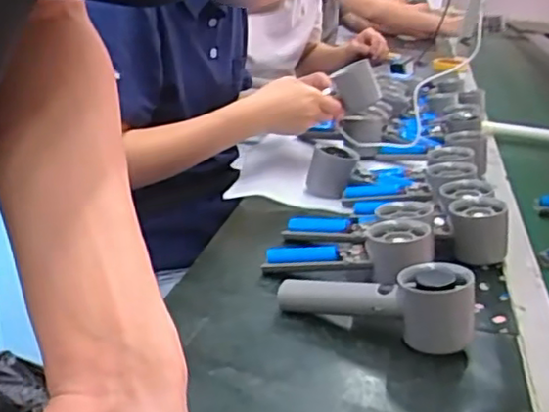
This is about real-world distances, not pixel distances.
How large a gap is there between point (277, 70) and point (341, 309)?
4.151 ft

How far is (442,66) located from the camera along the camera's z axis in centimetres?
194.6

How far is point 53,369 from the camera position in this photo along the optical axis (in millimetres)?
256

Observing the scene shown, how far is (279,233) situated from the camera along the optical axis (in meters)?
0.74

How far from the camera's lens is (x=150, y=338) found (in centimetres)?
26.1

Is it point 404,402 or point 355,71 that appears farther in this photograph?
point 355,71

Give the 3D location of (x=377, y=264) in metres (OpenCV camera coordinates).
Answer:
(0.094, 0.054, 0.615)

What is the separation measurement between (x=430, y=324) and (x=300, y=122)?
432 mm

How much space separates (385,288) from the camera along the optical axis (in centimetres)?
55.1

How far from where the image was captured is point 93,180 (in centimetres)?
30.6

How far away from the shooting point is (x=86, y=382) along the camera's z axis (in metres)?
0.25

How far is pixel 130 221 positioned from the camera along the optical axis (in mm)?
305

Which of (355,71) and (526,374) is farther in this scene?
(355,71)

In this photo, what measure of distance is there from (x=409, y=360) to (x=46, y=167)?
338mm

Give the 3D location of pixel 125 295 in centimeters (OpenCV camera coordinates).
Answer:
(-6.2, 3.7, 27.3)

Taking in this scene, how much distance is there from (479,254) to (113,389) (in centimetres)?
52.3

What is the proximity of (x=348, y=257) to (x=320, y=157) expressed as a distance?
26.8cm

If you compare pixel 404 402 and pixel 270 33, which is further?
pixel 270 33

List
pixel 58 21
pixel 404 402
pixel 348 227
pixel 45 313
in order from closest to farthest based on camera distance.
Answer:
pixel 45 313
pixel 58 21
pixel 404 402
pixel 348 227

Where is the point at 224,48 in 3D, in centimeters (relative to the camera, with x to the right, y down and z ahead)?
(-7.7, -24.1, 102.8)

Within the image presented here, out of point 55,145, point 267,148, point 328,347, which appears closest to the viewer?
point 55,145

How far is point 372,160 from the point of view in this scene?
1.02m

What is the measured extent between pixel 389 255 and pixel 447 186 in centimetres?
20.1
